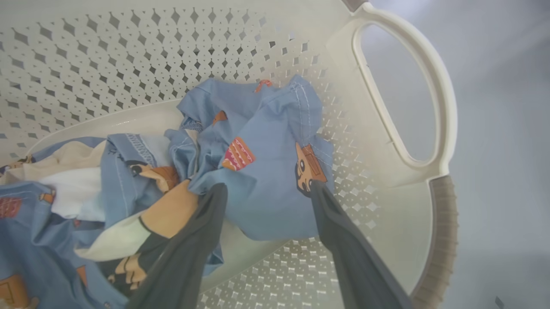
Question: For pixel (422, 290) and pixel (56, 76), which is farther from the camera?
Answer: pixel (56, 76)

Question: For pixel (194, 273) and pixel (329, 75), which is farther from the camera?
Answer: pixel (329, 75)

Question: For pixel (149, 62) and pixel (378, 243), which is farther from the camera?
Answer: pixel (149, 62)

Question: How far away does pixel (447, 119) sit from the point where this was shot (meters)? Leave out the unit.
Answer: 0.110

